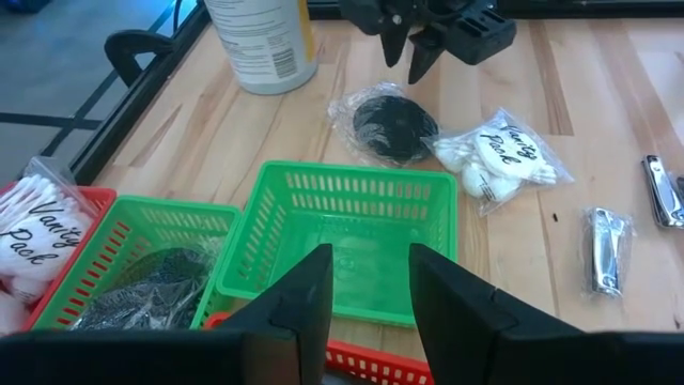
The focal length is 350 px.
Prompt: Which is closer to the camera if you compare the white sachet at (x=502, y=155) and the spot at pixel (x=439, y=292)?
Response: the spot at pixel (x=439, y=292)

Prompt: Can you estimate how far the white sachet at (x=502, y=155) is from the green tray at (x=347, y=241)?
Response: roughly 152 mm

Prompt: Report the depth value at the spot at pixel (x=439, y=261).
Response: roughly 92 mm

